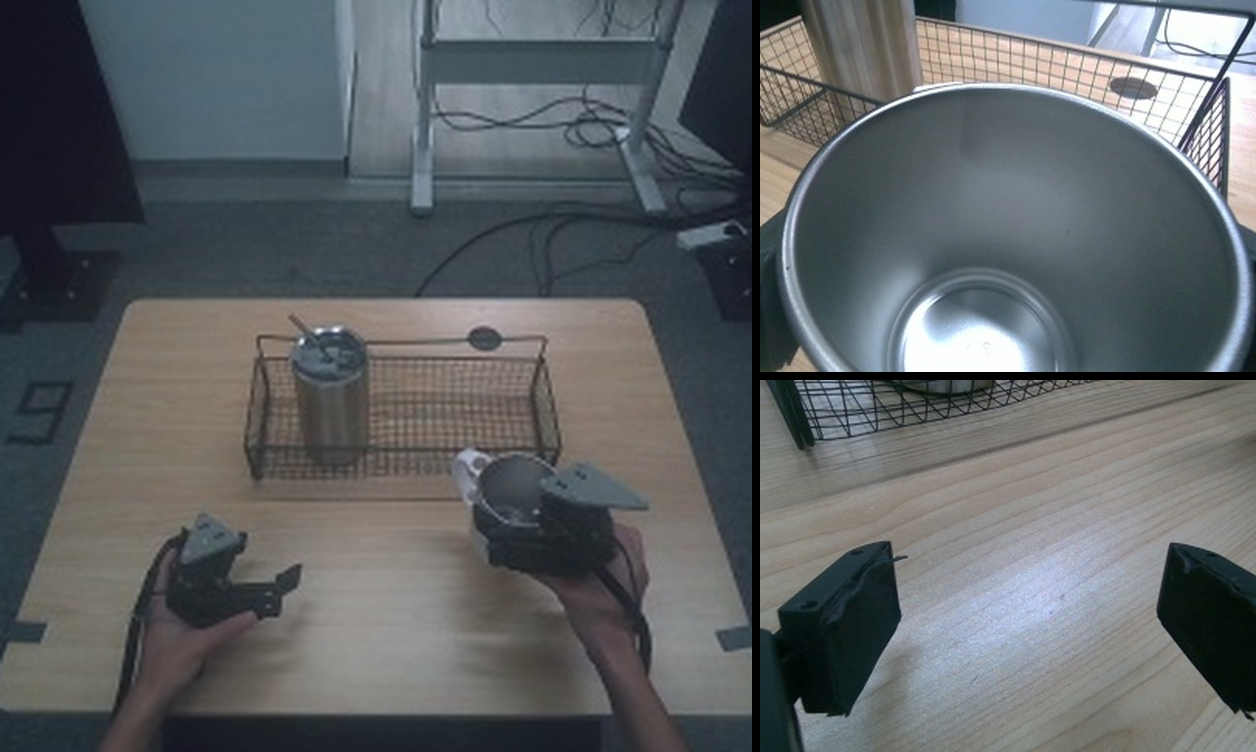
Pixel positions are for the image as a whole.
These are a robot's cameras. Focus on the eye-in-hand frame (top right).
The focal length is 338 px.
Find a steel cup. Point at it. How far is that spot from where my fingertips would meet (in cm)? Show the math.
Where the fingertips would meet: pixel (987, 205), depth ≈ 11.2 cm
Steel cup: pixel (1013, 233), depth ≈ 12.3 cm
Ahead = object depth - fingertip depth = 12.3 - 11.2 = 1.1 cm
Right of the fingertips ≈ 1.0 cm
Down from the fingertips ≈ 1.1 cm
Total distance = sqrt(ahead^2 + right^2 + down^2) = sqrt(1.1^2 + 1.0^2 + 1.1^2) = 1.8 cm
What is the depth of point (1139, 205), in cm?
8.9
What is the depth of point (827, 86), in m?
0.24
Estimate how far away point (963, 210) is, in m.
0.12
